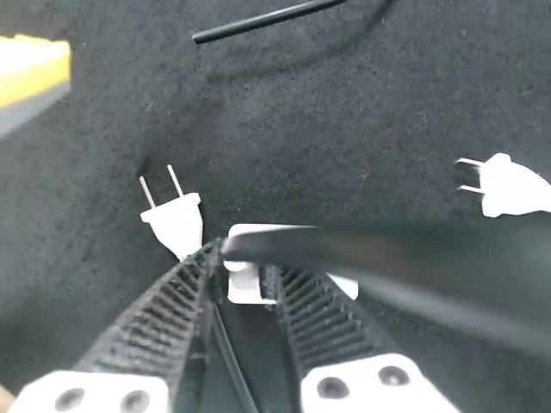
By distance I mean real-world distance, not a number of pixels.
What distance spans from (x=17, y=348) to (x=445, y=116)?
0.206 m

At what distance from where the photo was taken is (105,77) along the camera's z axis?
0.592 feet

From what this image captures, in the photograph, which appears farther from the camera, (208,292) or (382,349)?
(208,292)

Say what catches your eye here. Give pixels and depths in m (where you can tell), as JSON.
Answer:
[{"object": "black cable", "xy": [405, 254]}, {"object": "small white plastic block", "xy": [244, 287], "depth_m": 0.123}, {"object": "loose white two-prong plug", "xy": [176, 222], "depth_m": 0.167}]

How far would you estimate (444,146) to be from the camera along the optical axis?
16.2 centimetres

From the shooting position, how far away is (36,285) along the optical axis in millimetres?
170

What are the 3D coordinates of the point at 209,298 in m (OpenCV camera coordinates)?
(-0.017, 0.027, 0.107)

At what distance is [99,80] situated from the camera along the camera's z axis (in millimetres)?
181

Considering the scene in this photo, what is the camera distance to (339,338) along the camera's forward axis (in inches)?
3.40

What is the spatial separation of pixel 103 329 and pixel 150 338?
9.3 centimetres

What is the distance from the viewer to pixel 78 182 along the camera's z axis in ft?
0.573

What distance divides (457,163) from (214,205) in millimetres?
102

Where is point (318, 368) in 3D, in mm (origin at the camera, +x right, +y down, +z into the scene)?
(9, 33, 77)

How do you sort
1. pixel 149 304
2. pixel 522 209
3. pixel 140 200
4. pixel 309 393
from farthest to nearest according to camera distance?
pixel 140 200 > pixel 522 209 > pixel 149 304 > pixel 309 393

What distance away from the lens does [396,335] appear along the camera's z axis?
0.506ft

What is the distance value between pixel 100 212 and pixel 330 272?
0.110 meters

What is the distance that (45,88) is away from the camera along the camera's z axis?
86 mm
